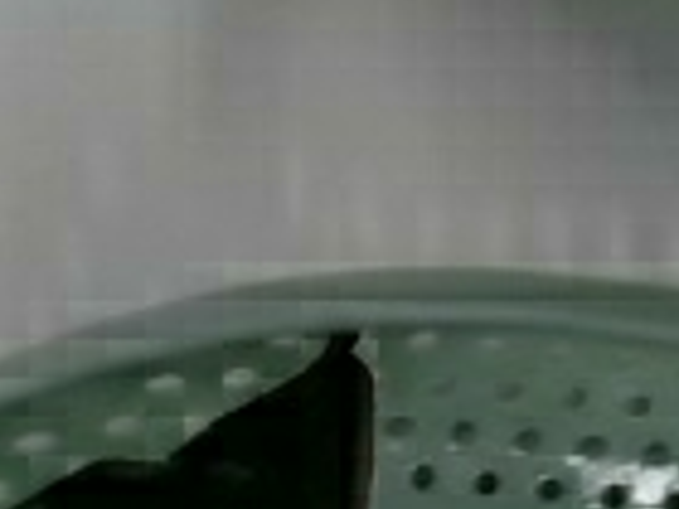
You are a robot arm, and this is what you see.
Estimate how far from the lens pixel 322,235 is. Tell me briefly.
Close to 0.216 m.

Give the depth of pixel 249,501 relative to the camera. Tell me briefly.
Around 0.126 m.

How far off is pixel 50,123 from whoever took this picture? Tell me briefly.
Roughly 0.206 m from the viewpoint.

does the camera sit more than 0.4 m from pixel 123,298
no

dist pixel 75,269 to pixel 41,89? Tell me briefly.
0.025 m

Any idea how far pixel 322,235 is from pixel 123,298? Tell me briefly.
roughly 0.029 m

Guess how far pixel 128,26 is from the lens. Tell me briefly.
Looks like 0.204 m.

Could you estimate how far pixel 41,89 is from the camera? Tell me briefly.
Close to 0.205 m.

